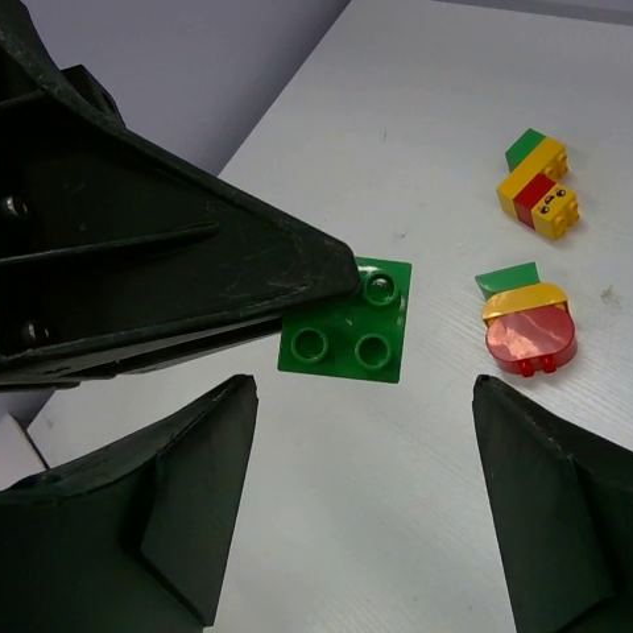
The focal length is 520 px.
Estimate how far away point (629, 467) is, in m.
0.079
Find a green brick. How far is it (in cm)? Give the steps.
Location: (350, 336)
Edge pixels: (303, 312), (405, 323)
Size in pixels = sqrt((405 - 303)**2 + (323 - 312)**2) = 103 px
Physical size ~ 2.6 cm
Depth = focal length * physical size / size in pixels = 520 * 2.6 / 103 = 13.1 cm
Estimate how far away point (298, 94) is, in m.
0.651
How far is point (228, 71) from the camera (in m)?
0.651
